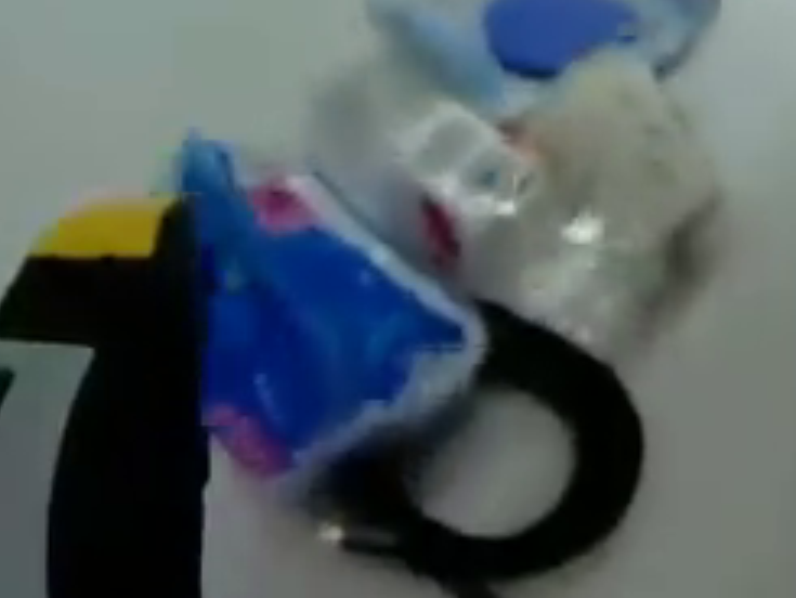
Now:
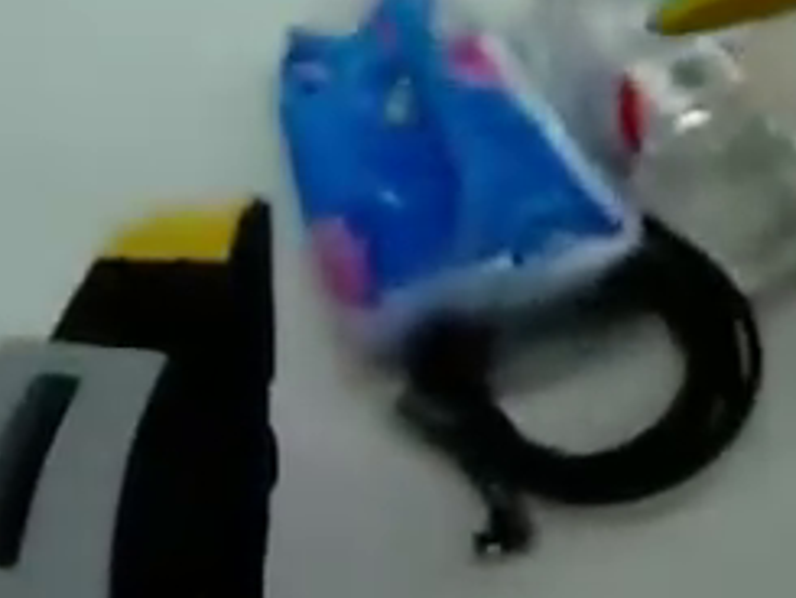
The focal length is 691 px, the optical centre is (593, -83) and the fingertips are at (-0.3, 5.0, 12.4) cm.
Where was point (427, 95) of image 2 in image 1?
[252, 262]
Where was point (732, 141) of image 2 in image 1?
[543, 219]
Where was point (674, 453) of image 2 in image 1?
[593, 512]
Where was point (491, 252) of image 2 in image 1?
[363, 397]
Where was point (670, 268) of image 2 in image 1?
[526, 351]
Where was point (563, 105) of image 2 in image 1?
[380, 227]
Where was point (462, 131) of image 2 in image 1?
[295, 287]
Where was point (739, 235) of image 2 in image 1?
[574, 304]
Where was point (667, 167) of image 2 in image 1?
[489, 261]
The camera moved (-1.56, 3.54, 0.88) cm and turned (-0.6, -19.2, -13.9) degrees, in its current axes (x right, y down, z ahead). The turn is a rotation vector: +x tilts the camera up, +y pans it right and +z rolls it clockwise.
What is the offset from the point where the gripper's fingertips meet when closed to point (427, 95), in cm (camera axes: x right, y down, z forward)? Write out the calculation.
Same point in image 1: (252, 262)
Lens distortion: too large to triangulate
Depth by eye: about 21.1 cm
Right of the camera: about -5.3 cm
Down from the camera: about 5.7 cm
Offset = (right, down, depth) - fingertips = (-5.3, 5.7, 21.1) - (-0.3, 5.0, 12.4) = (-5.0, 0.7, 8.7) cm
Between the fingers? no
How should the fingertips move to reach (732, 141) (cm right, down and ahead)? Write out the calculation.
Same point in image 1: (543, 219)
Lens distortion: too large to triangulate
Depth by eye: about 23.4 cm
Right of the camera: about 5.0 cm
Down from the camera: about 8.0 cm
Offset = (right, down, depth) - fingertips = (5.0, 8.0, 23.4) - (-0.3, 5.0, 12.4) = (5.3, 3.0, 11.0) cm
Between the fingers? no
